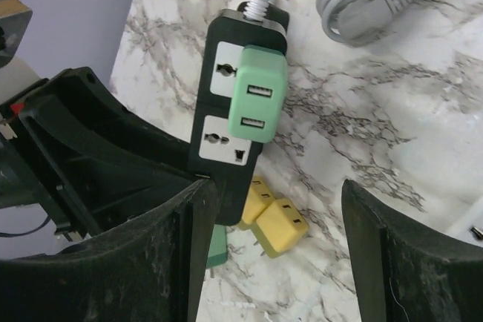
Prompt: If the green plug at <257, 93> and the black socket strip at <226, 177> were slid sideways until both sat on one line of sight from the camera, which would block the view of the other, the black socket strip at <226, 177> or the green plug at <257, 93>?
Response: The green plug

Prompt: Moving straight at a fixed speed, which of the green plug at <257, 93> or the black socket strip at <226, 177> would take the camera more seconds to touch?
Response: The black socket strip

